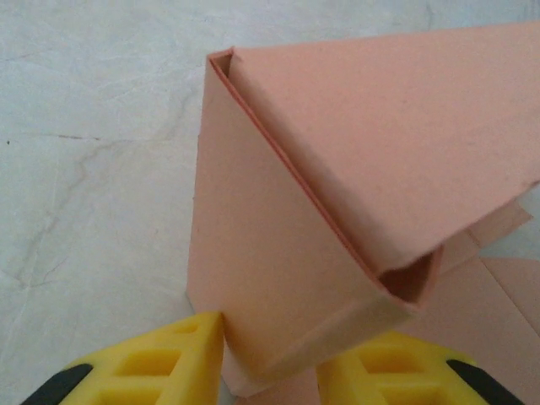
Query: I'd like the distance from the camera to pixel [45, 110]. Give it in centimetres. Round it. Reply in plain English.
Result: In this image, the depth of pixel [45, 110] is roughly 15 centimetres.
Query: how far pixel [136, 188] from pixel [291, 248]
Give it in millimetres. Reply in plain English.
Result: Pixel [136, 188] and pixel [291, 248] sit about 111 millimetres from each other.
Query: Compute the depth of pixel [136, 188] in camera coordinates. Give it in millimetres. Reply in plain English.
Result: Pixel [136, 188] lies at roughly 145 millimetres from the camera.
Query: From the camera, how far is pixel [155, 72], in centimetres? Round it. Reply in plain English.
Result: Measured from the camera, pixel [155, 72] is 18 centimetres away.
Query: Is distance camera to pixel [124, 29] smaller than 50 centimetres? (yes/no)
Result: Yes
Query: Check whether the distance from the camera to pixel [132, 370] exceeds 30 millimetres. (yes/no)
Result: Yes
